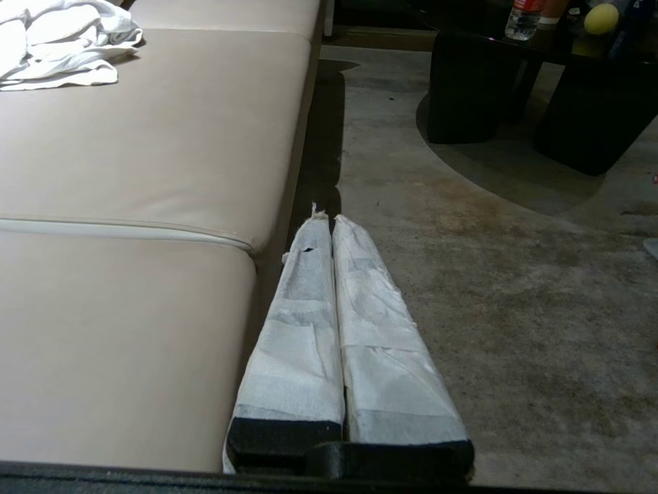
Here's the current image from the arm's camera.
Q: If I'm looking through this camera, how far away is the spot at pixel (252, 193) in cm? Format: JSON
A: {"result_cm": 57.5}
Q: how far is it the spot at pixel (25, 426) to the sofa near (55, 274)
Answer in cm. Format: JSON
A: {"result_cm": 17.0}
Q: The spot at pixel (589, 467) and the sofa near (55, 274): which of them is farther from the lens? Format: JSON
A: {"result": "spot at pixel (589, 467)"}
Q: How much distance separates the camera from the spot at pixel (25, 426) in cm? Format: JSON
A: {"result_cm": 31.9}
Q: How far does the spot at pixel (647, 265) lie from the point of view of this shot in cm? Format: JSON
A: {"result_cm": 120.3}
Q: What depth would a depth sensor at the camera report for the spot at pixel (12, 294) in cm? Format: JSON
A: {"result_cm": 41.3}
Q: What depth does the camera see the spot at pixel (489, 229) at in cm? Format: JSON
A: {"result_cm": 126.1}
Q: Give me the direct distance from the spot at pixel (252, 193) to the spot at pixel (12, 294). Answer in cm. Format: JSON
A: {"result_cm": 29.4}
